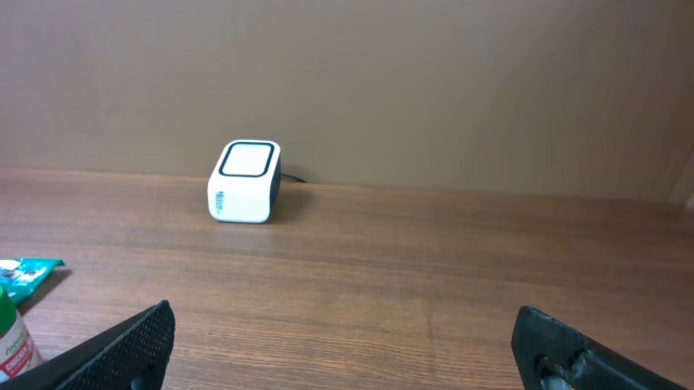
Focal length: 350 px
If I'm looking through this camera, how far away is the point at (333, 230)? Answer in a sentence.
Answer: The camera is separated from the point at (333, 230) by 19.5 inches.
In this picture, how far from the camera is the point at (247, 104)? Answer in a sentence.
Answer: Relative to the camera, the point at (247, 104) sits at a depth of 23.1 inches.
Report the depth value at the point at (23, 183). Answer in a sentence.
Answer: The camera sees the point at (23, 183) at a depth of 24.1 inches.
